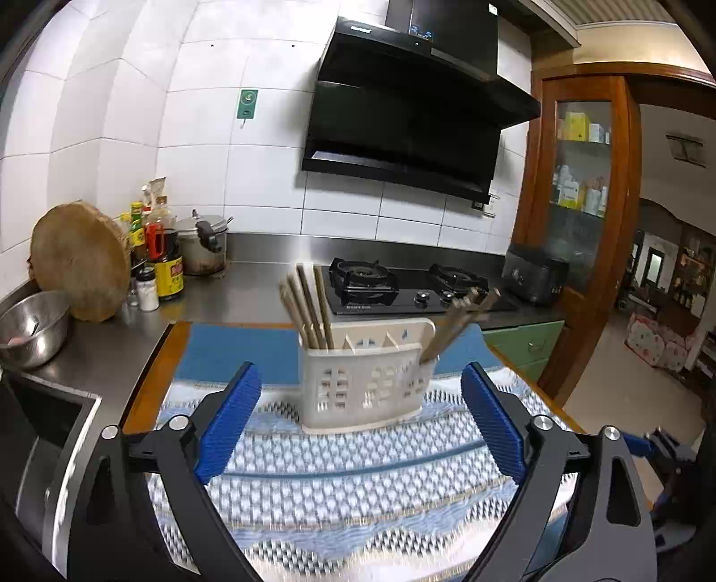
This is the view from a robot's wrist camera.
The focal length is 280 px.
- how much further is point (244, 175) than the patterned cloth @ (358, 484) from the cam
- 0.672 m
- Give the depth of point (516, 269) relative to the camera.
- 1.124 m
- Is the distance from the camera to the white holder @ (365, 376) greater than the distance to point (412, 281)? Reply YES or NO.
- NO
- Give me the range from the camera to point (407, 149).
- 1.016 m
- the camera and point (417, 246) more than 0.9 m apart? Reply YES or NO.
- YES
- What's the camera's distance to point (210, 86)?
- 0.753 m
